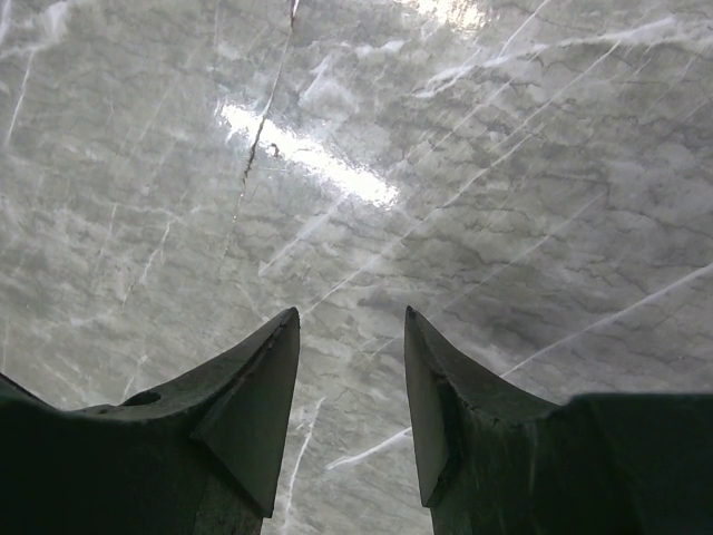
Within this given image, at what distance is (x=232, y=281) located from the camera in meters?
0.22

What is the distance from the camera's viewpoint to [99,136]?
0.708 feet

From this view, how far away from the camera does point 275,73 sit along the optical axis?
0.18m

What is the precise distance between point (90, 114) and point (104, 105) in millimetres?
11

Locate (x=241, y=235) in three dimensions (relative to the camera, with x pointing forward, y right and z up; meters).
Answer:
(0.209, -0.059, 0.014)

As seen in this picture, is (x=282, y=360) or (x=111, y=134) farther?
(x=111, y=134)

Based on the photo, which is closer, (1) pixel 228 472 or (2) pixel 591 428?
(2) pixel 591 428

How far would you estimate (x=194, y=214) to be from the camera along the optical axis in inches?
8.41

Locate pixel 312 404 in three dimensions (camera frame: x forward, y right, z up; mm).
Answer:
(233, -28, -74)

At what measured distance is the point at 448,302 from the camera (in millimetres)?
187

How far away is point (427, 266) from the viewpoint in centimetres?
18.4

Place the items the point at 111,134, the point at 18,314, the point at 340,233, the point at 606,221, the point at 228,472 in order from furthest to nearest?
1. the point at 18,314
2. the point at 111,134
3. the point at 340,233
4. the point at 606,221
5. the point at 228,472

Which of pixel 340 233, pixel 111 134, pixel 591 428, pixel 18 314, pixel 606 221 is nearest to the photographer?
pixel 591 428

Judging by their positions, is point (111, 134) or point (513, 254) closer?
point (513, 254)

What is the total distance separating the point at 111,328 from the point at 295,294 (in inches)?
5.28

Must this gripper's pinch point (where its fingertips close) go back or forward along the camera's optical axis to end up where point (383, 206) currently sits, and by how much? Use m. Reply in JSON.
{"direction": "forward", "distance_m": 0.032}

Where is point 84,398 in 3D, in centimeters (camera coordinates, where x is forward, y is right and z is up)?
(30.1, -19.5, -9.2)

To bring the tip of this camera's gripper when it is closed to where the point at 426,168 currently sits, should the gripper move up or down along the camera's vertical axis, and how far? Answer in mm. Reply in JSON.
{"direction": "up", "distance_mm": 56}

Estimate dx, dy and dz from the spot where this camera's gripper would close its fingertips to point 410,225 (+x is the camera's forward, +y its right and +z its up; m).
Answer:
(0.031, 0.024, 0.035)

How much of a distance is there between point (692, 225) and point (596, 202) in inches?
1.24

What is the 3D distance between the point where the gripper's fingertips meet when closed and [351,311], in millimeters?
55

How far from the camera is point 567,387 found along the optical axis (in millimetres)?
183

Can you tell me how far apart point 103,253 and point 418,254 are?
180mm

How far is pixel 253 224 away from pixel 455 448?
162 mm

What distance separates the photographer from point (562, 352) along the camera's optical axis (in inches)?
7.02

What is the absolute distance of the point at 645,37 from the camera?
0.440ft

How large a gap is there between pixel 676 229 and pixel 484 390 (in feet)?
0.38
